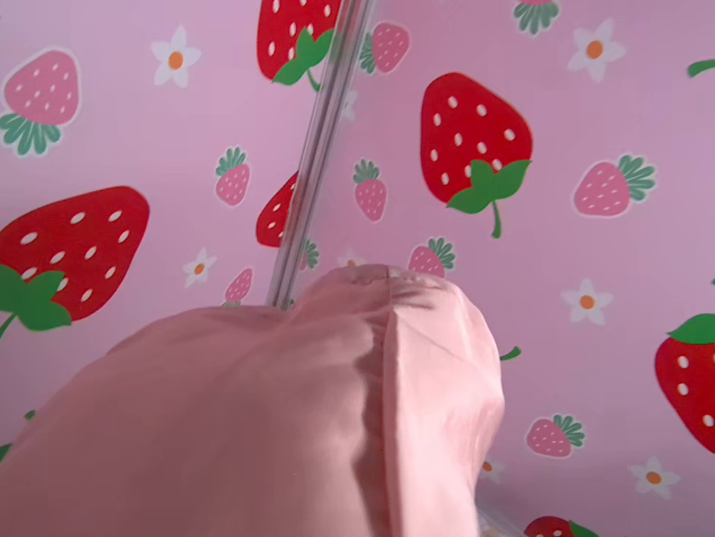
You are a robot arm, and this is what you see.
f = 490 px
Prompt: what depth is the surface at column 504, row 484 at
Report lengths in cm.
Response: About 81.5 cm.

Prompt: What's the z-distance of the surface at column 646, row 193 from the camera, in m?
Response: 0.575 m from the camera.

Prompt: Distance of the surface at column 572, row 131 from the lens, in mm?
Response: I'd say 602 mm.

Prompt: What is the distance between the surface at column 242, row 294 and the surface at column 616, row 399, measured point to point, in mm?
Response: ~627 mm

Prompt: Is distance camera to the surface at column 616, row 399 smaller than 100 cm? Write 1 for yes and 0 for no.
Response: 1

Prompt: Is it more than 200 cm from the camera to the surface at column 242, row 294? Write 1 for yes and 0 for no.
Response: 0

